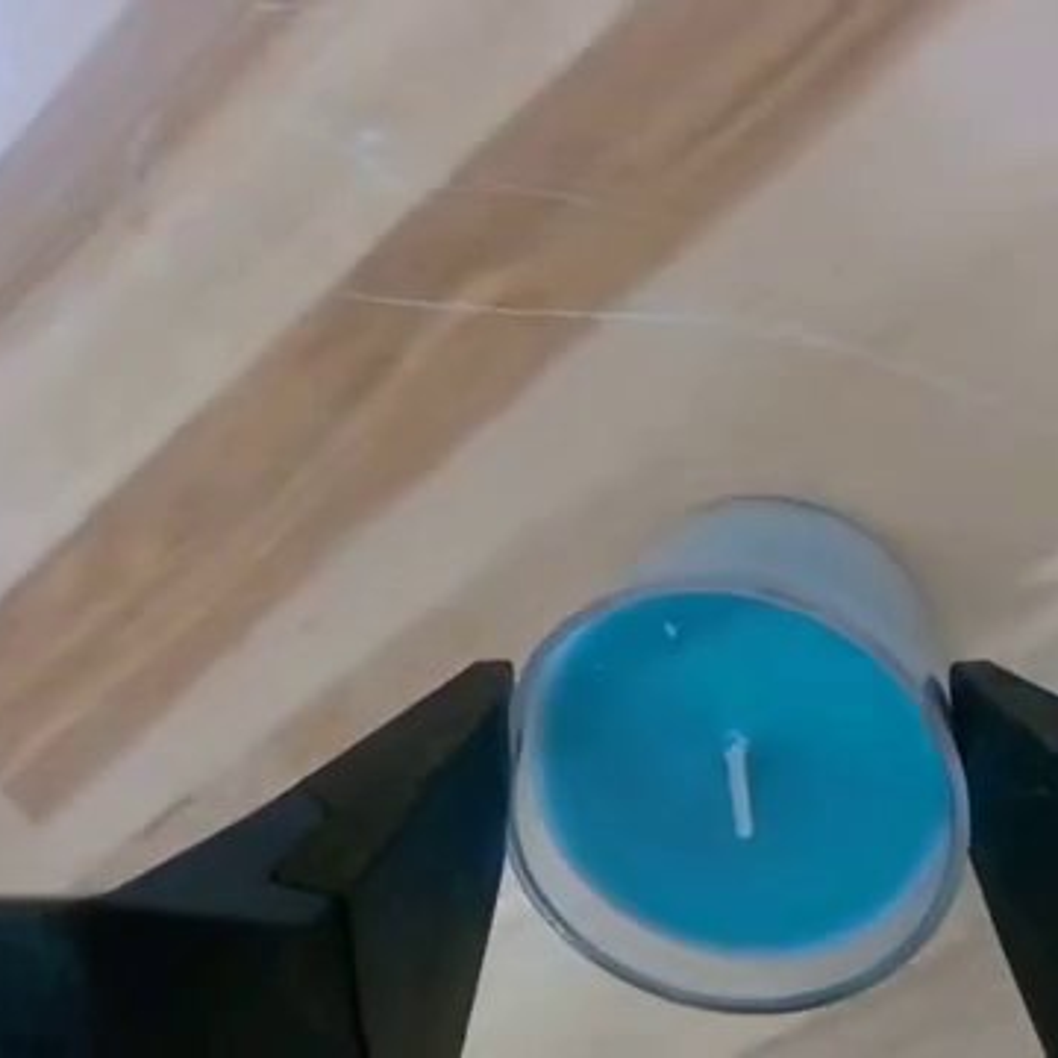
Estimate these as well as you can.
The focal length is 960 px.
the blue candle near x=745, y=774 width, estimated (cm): 4.4
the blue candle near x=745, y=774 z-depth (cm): 10.1
